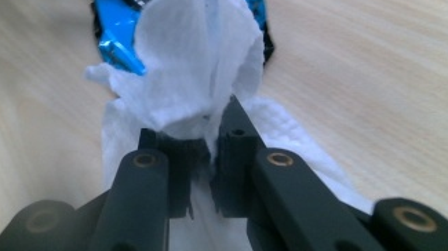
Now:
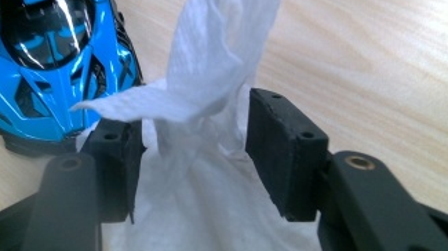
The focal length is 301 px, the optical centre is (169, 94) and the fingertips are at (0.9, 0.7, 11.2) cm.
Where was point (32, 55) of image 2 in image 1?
[145, 0]
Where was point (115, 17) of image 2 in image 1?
out of view
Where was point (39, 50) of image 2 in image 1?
out of view
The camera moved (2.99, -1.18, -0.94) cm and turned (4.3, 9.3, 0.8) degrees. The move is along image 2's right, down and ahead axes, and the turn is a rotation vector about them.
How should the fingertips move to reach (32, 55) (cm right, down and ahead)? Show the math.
In image 1: (145, 0)
Lens distortion: small
With the camera's turn undone = (145, 0) rotated by (-4.3, -9.3, -0.8) degrees = (95, 23)
Disparity in x = 95 − 32 = 63 px
Pixels from centre = 95 − 169 = -74 px
Depth = (focal length × move right − pixels from centre × move ahead) / disparity = (301 × 2.99 − (-74) × (-0.94)) / 63 = (899.99 − 69.56) / 63 = 830.43 / 63 = 13.2 cm
Right of the camera = (x − centre x) × depth / focal length = (32 − 169) × 13.2 / 301 = -6.0 cm
Down from the camera = (y − centre y) × depth / focal length = (55 − 94) × 13.2 / 301 = -1.7 cm
Offset = (right, down, depth) − fingertips = (-6.0, -1.7, 13.2) − (0.9, 0.7, 11.2) = (-6.9, -2.4, 2.0) cm
Between the fingers? no
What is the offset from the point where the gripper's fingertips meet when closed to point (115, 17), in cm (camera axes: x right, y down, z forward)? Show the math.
In image 1: out of view, so can't triangulate
Depth by eye ≈ 13.8 cm
Right of the camera = (x − centre x) × depth / focal length = (115 − 169) × 13.8 / 301 = -2.5 cm
Down from the camera = (y − centre y) × depth / focal length = (17 − 94) × 13.8 / 301 = -3.5 cm
Offset = (right, down, depth) − fingertips = (-2.5, -3.5, 13.8) − (0.9, 0.7, 11.2) = (-3.4, -4.2, 2.6) cm
Between the fingers? no
